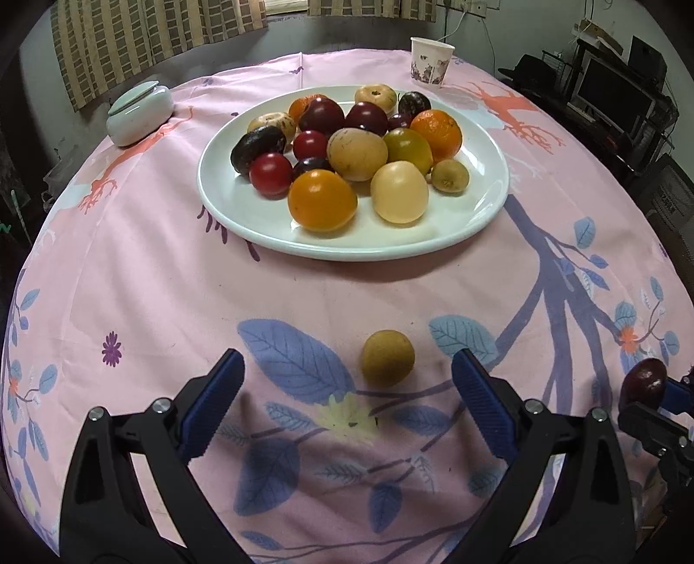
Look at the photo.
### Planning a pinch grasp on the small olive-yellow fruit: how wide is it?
Roughly 25 millimetres

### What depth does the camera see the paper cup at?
Roughly 297 millimetres

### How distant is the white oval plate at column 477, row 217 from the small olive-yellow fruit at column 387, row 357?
Roughly 97 millimetres

